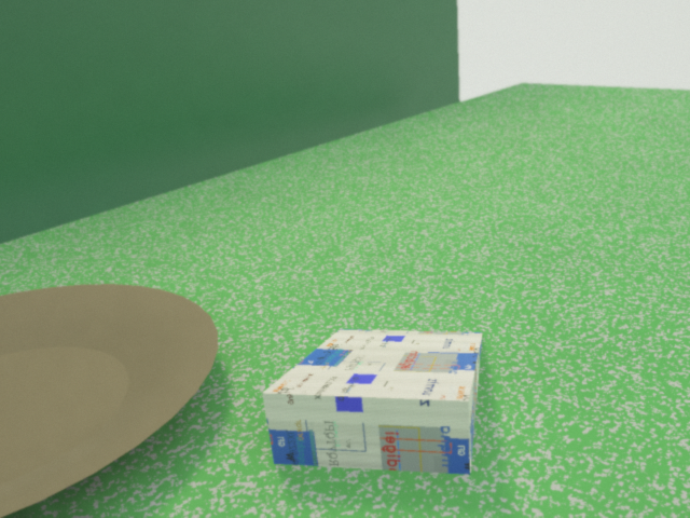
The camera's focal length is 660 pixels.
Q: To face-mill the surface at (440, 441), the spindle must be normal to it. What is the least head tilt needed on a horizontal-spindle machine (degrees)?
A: 0
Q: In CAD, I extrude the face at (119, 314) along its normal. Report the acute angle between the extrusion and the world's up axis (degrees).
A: 22
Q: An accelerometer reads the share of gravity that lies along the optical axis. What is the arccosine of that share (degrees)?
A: 68
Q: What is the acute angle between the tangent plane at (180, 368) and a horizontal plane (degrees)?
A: 22
